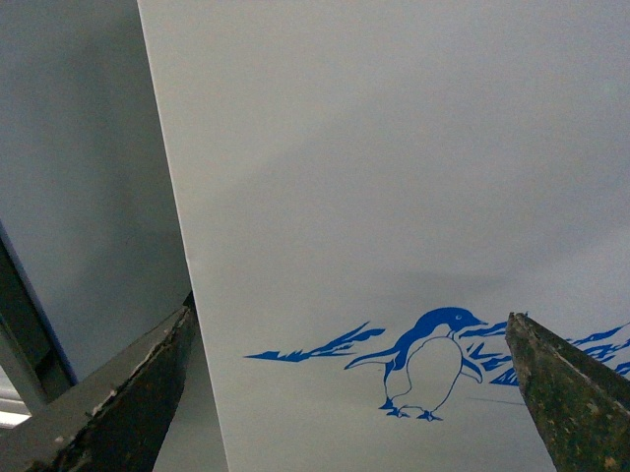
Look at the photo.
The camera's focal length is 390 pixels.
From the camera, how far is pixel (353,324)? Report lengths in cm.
Approximately 27.1 cm.
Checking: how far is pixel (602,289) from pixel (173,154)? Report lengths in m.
Estimated: 0.264 m.
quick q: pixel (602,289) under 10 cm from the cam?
no
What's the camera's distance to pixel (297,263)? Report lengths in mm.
I'd estimate 249 mm.
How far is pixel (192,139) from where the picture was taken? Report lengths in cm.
21.0 cm or so.
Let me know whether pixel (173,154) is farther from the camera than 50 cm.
no
